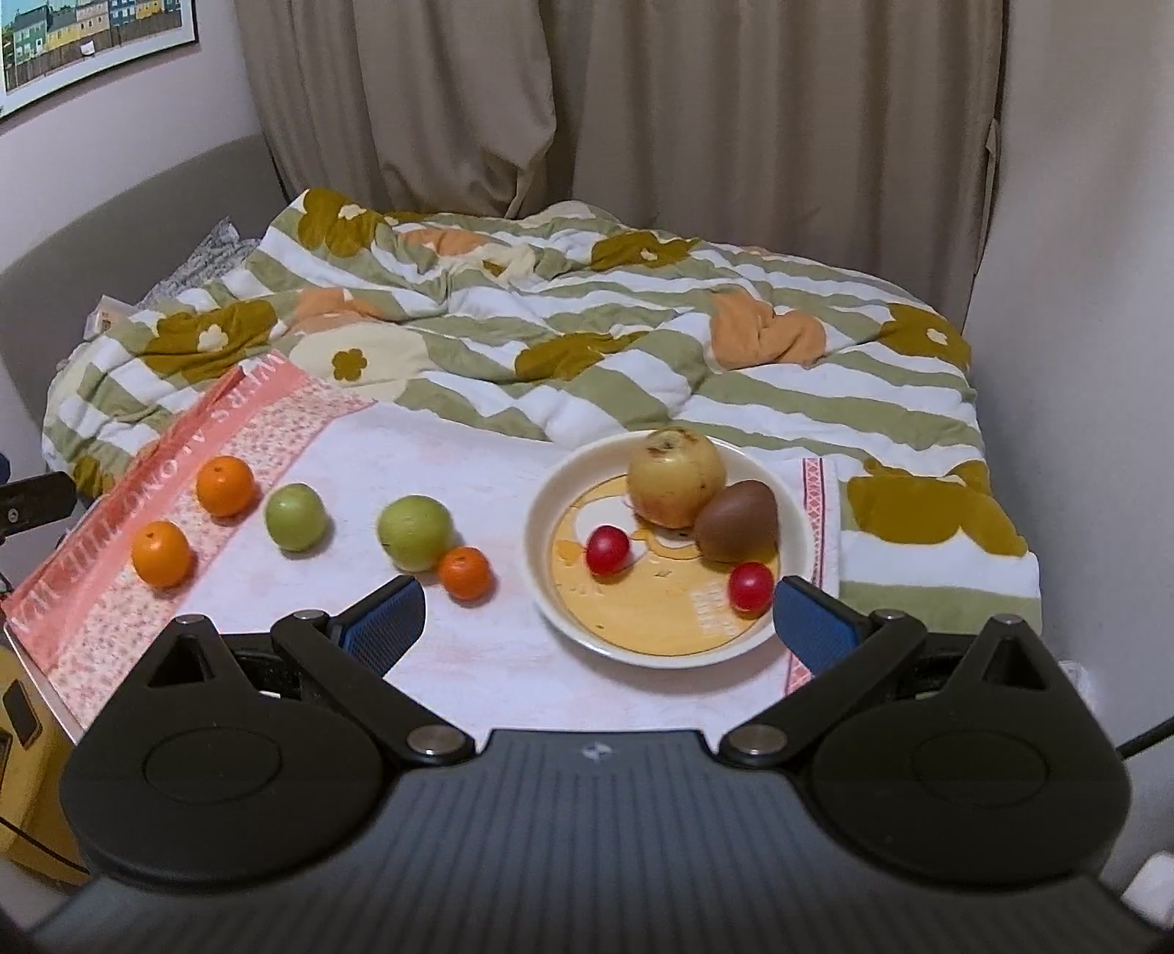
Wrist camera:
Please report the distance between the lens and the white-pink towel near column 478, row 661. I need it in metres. 0.329 metres
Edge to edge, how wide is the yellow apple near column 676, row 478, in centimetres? 6.4 centimetres
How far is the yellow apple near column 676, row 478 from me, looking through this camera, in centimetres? 36.7 centimetres
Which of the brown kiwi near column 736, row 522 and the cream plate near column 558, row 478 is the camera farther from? The cream plate
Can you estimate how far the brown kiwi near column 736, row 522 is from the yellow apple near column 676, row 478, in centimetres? 5.0 centimetres
